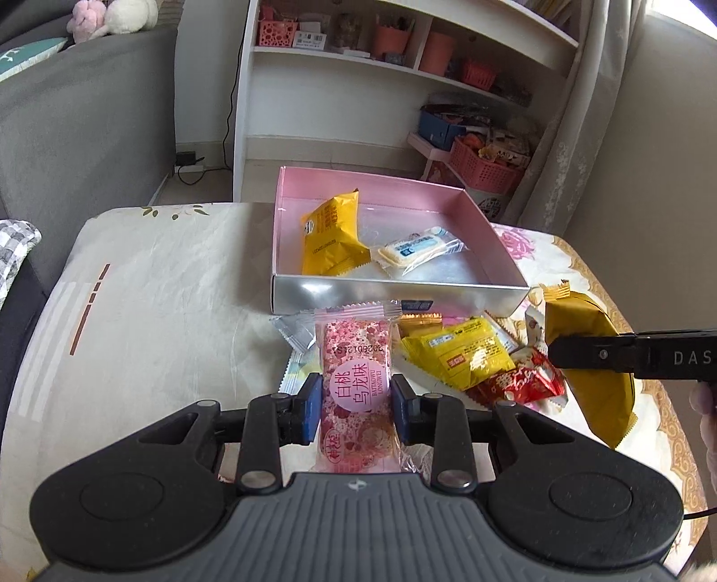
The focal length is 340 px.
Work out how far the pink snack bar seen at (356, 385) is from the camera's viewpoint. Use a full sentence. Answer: Relative to the camera, the pink snack bar seen at (356, 385) sits at a depth of 141 millimetres.
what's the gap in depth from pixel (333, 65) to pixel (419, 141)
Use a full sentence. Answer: The front-to-back separation from pixel (333, 65) back to pixel (419, 141) is 191 millimetres.
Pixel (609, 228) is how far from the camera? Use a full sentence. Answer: The range from the camera to pixel (609, 228) is 775 millimetres.
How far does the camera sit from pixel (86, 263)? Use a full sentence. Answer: The range from the camera to pixel (86, 263) is 263 millimetres.
